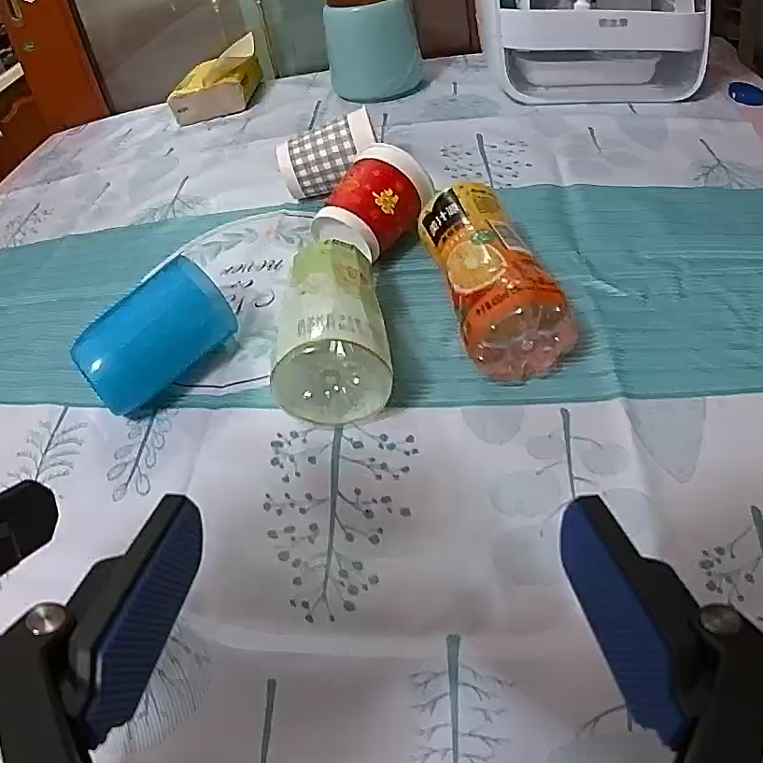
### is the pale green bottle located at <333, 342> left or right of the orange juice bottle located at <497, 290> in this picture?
left

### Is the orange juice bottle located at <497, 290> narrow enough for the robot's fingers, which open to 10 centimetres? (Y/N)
Y

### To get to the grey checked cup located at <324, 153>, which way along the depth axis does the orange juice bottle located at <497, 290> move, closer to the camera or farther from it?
farther

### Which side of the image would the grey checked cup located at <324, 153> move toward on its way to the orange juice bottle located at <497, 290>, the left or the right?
right

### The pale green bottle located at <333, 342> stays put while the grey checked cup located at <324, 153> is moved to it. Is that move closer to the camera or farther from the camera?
closer

